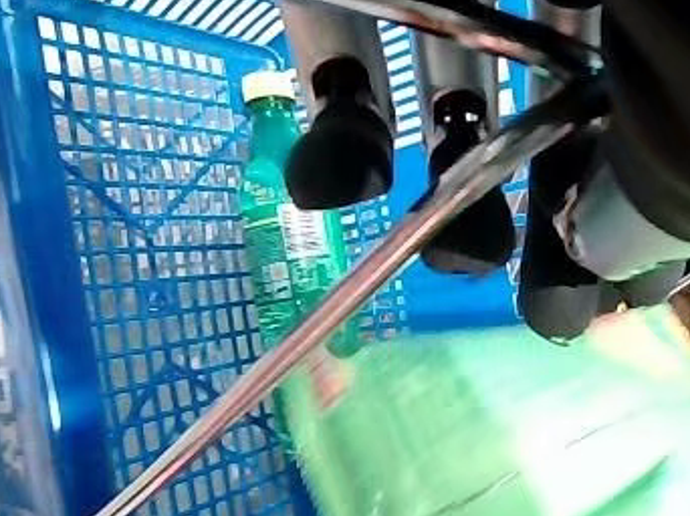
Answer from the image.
the spot at pixel (x=228, y=404) distance to camera: 14.0 centimeters.
3D dist the spot at pixel (x=374, y=254) to the spot at pixel (x=352, y=194): 2.2 centimeters.
depth order the spot at pixel (x=352, y=194) vs the spot at pixel (x=610, y=206) - farther: The spot at pixel (x=352, y=194).
point-to-point distance the spot at pixel (x=676, y=67)–the spot at pixel (x=680, y=113): 0.6 centimeters.
measured depth of the spot at pixel (x=374, y=254): 10.9 centimeters.
measured distance the spot at pixel (x=454, y=263) to the spot at pixel (x=610, y=206): 4.6 centimeters.
the spot at pixel (x=680, y=113) distance from viewpoint: 5.9 centimeters.
the spot at pixel (x=676, y=67) camera distance: 5.5 centimeters.
